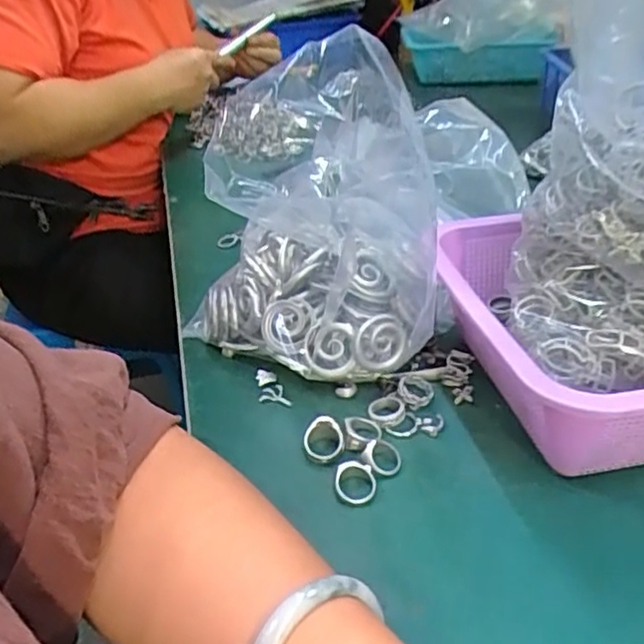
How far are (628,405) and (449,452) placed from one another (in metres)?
0.118

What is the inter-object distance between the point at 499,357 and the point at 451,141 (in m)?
0.378

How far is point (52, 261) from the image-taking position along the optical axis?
896 millimetres

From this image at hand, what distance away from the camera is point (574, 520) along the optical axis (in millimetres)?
352

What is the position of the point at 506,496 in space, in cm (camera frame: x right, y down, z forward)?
(10.3, 9.7, 36.6)

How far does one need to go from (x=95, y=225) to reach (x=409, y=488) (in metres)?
0.662

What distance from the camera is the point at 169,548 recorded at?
0.264 meters

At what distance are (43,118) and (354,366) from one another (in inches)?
20.82

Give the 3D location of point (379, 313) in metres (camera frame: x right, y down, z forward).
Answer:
(0.038, -0.006, 0.433)

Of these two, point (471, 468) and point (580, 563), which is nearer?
point (580, 563)

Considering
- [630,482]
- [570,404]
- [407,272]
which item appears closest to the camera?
[570,404]

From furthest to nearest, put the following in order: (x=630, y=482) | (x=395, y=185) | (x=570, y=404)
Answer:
(x=395, y=185) → (x=630, y=482) → (x=570, y=404)

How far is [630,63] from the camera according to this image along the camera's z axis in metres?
0.433

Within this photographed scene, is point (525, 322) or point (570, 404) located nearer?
point (570, 404)

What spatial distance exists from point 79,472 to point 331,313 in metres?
0.222

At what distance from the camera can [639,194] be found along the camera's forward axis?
32.2 centimetres

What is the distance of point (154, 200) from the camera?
891mm

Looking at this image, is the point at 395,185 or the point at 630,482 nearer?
the point at 630,482

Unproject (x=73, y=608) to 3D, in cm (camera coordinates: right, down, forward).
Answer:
(-9.9, 11.4, 26.2)

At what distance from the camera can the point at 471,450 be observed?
399mm

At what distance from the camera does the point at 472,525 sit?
0.350m

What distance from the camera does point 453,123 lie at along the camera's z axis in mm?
666

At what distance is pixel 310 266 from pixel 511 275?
0.135 meters
